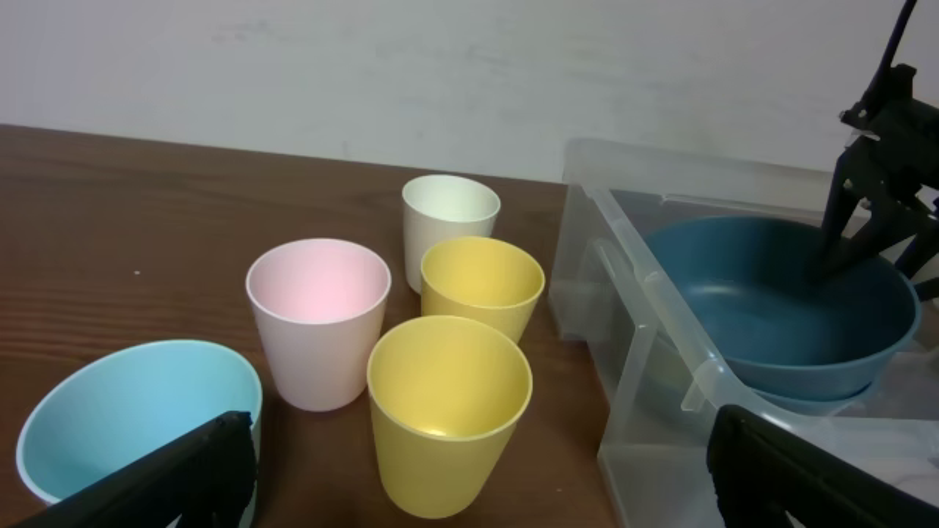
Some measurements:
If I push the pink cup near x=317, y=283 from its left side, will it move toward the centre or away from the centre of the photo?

toward the centre

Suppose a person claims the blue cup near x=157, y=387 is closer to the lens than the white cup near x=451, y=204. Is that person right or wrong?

right

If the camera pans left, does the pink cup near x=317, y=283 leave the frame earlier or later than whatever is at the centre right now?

later

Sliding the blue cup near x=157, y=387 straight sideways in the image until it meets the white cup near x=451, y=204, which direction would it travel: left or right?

right

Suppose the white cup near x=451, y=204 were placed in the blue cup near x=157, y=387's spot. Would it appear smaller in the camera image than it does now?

no

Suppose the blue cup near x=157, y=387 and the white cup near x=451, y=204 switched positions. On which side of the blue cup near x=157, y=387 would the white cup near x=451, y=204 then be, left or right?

left

